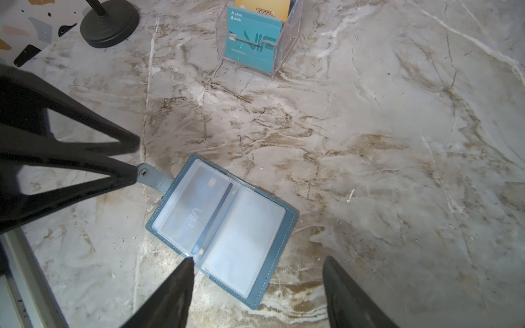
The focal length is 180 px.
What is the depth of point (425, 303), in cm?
17.4
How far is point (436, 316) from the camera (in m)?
0.170
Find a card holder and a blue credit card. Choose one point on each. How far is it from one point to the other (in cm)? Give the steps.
Card holder: pixel (221, 222), depth: about 21.2 cm
Blue credit card: pixel (254, 29), depth: about 26.3 cm
Difference across the image: about 24.6 cm
Depth difference = 26.3 - 21.2 = 5.1 cm
Distance = sqrt(difference across the image^2 + depth difference^2) = sqrt(24.6^2 + 5.1^2) = 25.1 cm
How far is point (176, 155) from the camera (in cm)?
25.8
